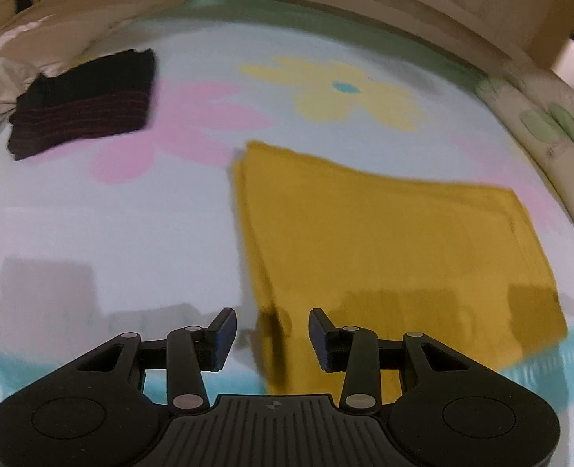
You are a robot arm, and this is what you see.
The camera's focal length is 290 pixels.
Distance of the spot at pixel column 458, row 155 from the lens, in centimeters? 40.7 cm
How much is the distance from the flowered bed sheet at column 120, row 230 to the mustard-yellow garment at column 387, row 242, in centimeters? 22.4 cm
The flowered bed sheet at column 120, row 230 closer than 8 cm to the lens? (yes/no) no
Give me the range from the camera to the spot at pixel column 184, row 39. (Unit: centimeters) 46.6 cm
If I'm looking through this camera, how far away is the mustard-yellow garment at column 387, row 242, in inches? 9.8 in
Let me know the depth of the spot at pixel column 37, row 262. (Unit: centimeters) 16.9 cm
